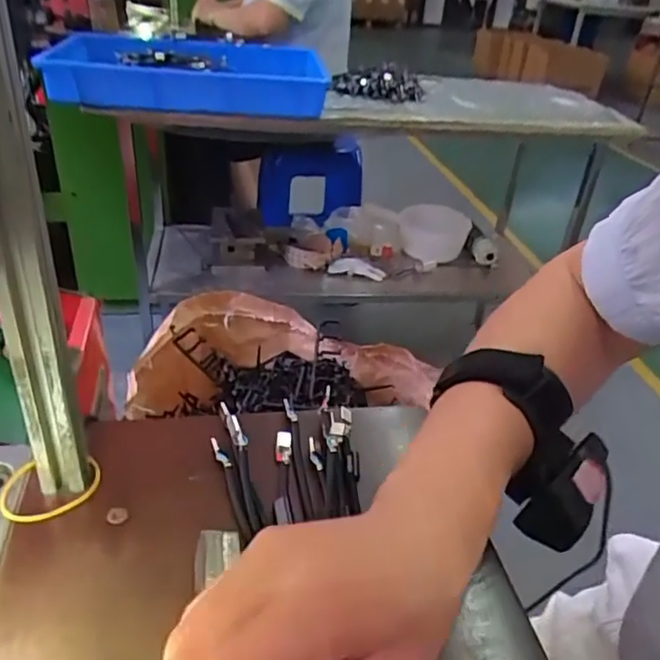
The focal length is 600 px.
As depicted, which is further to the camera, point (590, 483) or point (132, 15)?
point (132, 15)

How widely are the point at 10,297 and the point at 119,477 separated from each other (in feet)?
0.385

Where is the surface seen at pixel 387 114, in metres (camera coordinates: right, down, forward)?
(0.127, -0.475, 1.313)

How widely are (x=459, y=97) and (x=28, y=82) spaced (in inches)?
45.48

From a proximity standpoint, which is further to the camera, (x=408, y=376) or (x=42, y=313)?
(x=408, y=376)

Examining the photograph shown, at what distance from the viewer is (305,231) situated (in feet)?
6.432

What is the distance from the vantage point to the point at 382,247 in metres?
1.793

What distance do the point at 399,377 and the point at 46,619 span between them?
0.550 m

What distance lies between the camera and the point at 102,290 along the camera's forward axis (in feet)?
6.392

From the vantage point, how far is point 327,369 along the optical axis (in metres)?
0.722

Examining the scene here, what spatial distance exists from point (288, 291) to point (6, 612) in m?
1.296

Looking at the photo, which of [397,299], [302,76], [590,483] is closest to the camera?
[590,483]

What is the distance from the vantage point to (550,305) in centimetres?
36.1

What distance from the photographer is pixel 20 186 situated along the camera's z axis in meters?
0.221

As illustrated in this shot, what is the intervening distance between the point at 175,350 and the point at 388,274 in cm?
96.1

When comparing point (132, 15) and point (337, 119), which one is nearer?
point (337, 119)

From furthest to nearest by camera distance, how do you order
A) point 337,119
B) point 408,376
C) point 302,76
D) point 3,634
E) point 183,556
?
point 337,119 > point 302,76 > point 408,376 > point 183,556 > point 3,634

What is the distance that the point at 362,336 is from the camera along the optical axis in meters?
1.609

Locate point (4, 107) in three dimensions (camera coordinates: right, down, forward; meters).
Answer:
(-0.111, -0.076, 0.203)

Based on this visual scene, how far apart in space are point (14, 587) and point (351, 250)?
5.068 feet

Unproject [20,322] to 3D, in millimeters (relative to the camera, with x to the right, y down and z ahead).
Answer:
(-128, -3, 246)

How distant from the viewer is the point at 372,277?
1656mm

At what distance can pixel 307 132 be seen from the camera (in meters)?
1.337
